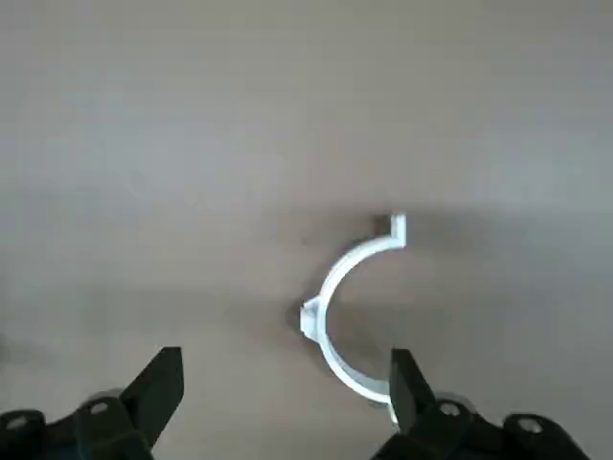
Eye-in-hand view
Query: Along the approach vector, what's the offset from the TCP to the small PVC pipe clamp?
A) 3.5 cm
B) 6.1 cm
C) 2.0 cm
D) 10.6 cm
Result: D
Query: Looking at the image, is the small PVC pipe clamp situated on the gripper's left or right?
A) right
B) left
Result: A
